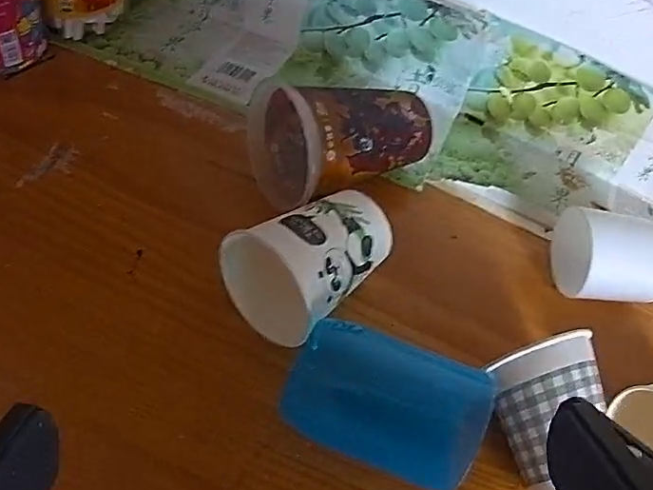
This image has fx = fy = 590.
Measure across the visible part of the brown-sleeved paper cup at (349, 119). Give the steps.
Actual size ≈ 12.5 cm
Opposite edges: (249, 157), (415, 95)
Size in the image = √((415 - 249)² + (157 - 95)²) = 177 px
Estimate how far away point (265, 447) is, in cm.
30.7
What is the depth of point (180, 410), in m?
0.31
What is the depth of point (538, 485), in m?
0.28
